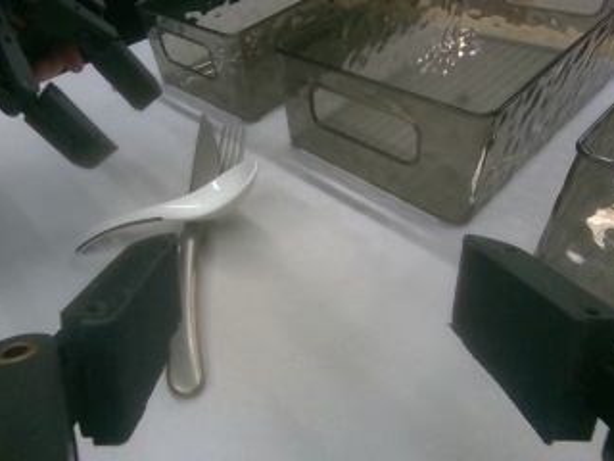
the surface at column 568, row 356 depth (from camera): 7 cm
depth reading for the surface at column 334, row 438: 18 cm
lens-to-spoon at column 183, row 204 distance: 25 cm
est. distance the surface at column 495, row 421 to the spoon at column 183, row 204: 20 cm
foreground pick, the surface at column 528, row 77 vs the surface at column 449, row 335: the surface at column 449, row 335
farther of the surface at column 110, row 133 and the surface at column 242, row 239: the surface at column 110, row 133
